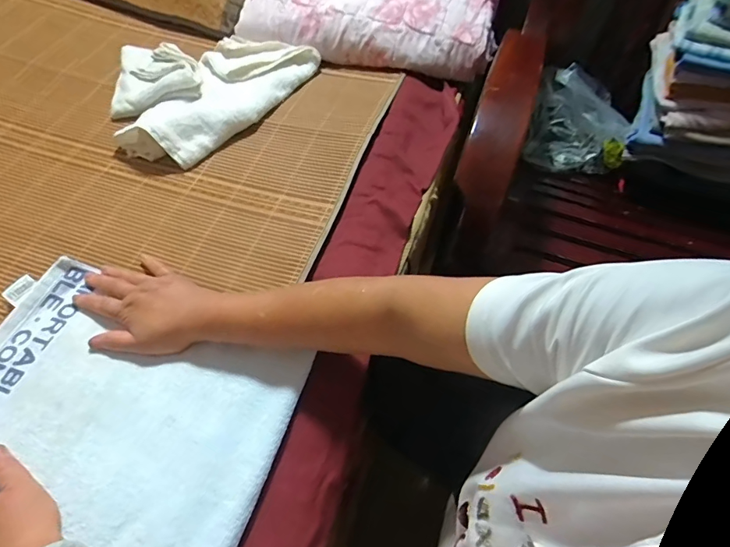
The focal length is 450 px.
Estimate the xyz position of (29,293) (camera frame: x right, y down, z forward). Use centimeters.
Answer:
(-39.7, 2.3, 52.7)

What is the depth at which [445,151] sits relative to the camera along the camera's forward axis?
0.71m

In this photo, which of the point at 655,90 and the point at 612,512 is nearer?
the point at 612,512

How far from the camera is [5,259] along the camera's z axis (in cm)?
57.8

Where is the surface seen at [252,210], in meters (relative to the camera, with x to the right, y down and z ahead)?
(-0.158, -0.088, 0.625)

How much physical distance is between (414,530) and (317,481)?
0.29 meters

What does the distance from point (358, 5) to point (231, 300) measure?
58.7 cm

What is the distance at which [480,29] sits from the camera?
0.74 m

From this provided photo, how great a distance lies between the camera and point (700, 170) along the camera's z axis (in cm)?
79.3

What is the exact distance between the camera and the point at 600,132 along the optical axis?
84.4 cm

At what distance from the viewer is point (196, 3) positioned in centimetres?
84.3

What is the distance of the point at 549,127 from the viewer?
887 millimetres

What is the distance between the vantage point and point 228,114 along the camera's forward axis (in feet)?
2.22

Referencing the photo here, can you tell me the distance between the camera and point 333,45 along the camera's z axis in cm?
78.2

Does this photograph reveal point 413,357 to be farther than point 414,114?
No

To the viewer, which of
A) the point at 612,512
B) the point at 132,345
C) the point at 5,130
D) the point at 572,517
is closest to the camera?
the point at 612,512

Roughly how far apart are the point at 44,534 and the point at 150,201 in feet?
1.38

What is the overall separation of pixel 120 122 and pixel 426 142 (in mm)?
498

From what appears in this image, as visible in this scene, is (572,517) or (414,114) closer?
(572,517)

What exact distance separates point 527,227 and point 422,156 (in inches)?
9.14

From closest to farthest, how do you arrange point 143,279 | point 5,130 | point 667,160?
point 143,279
point 5,130
point 667,160

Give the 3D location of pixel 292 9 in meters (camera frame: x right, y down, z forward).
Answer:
(-0.128, -0.468, 0.791)

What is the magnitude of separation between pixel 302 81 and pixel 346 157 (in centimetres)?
21.6
